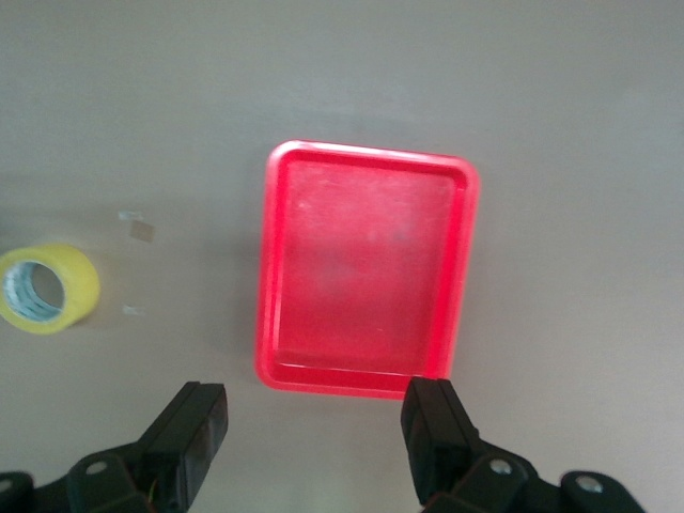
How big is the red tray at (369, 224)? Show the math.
True size ~ 32.8 cm
Opposite edges: (354, 394), (375, 148)
Size in the image = sqrt((375 - 354)**2 + (394 - 148)**2) = 247 px
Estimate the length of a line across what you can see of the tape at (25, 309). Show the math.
True size ~ 11.5 cm
Opposite edges: (50, 244), (50, 333)
Size in the image = 333 - 244 = 89 px
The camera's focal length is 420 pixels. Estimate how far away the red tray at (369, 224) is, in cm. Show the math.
Distance = focal length * true size / size in the image = 420 * 32.8 / 247 = 55.8 cm
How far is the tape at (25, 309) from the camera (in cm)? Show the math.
Distance = focal length * true size / size in the image = 420 * 11.5 / 89 = 54.3 cm
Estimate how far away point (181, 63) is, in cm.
50.7
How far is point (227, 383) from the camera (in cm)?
59.3
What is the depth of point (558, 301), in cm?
57.8
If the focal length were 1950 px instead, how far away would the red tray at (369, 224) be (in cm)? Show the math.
Distance = focal length * true size / size in the image = 1950 * 32.8 / 247 = 258.9 cm
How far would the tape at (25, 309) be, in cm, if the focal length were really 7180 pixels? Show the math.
Distance = focal length * true size / size in the image = 7180 * 11.5 / 89 = 927.8 cm
